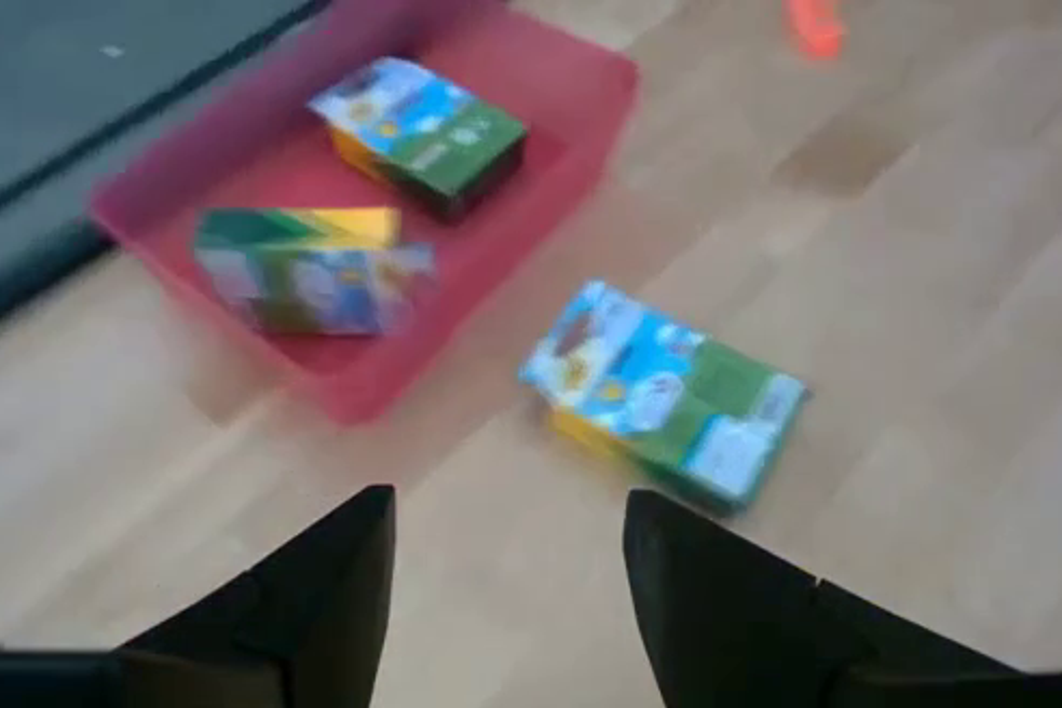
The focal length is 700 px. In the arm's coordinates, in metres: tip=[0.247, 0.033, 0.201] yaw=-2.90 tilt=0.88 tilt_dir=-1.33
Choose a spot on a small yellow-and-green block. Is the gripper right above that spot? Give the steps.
Small yellow-and-green block: at (311, 273)
Spot straight below the gripper: (470, 697)
Gap right in the image ~ -0.076 m
Gap up in the image ~ 0.186 m
Image right, in the arm's axes = (cos(yaw), sin(yaw)) = (cos(-2.90), sin(-2.90)) = (-0.971, -0.239)
Image up, in the arm's axes = (-sin(yaw), cos(yaw)) = (0.239, -0.971)
Move = gap right * image right + gap up * image up = -0.076 * (-0.971, -0.239) + 0.186 * (0.239, -0.971) = (0.118, -0.162) m
New position = tip + move = (0.247, 0.033) + (0.118, -0.162) = (0.365, -0.129) m
Distance to move = sqrt(0.118**2 + (-0.162)**2) = 0.200 m
Lined up (within 0.02 m)? 0.200 >= 0.02, so no
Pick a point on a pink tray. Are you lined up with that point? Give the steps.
Pink tray: at (577, 87)
Spot straight below the gripper: (470, 697)
Gap right in the image ~ 0.070 m
Gap up in the image ~ 0.329 m
Image right, in the arm's axes = (cos(yaw), sin(yaw)) = (cos(-2.90), sin(-2.90)) = (-0.971, -0.239)
Image up, in the arm's axes = (-sin(yaw), cos(yaw)) = (0.239, -0.971)
Move = gap right * image right + gap up * image up = 0.070 * (-0.971, -0.239) + 0.329 * (0.239, -0.971) = (0.011, -0.336) m
New position = tip + move = (0.247, 0.033) + (0.011, -0.336) = (0.258, -0.303) m
Distance to move = sqrt(0.011**2 + (-0.336)**2) = 0.336 m
Lined up (within 0.02 m)? 0.336 >= 0.02, so no
